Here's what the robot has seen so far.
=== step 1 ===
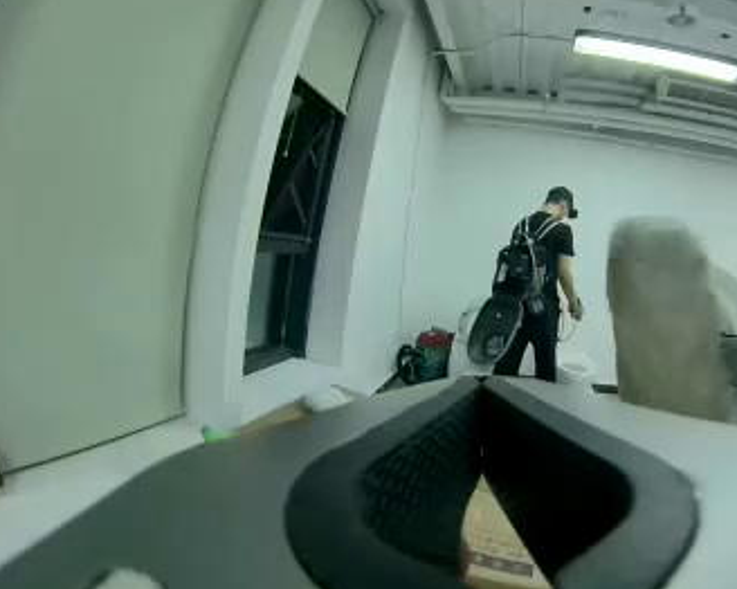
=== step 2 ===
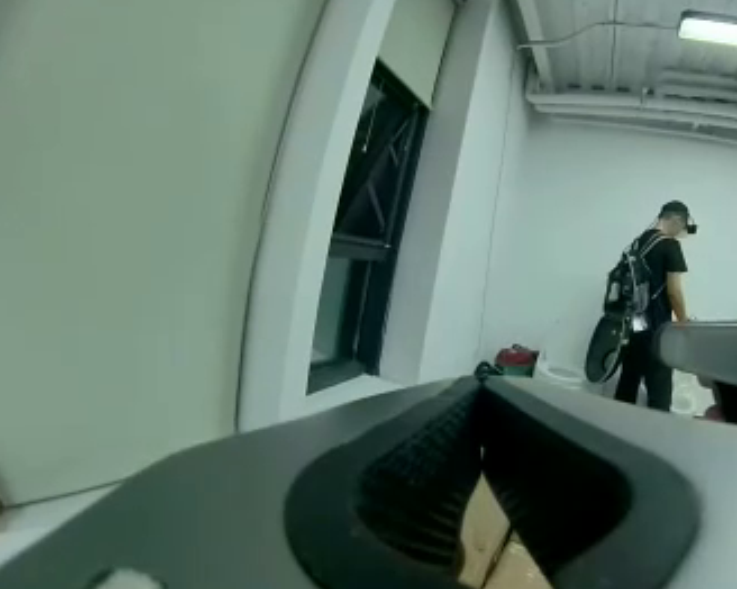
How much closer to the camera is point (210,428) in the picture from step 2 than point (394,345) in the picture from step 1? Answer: 180 centimetres
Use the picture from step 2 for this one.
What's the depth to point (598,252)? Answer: ~231 centimetres
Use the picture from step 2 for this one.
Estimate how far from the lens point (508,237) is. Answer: ~251 centimetres
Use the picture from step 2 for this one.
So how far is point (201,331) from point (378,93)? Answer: ~125 centimetres
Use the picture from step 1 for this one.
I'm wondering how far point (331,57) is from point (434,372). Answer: ~246 centimetres
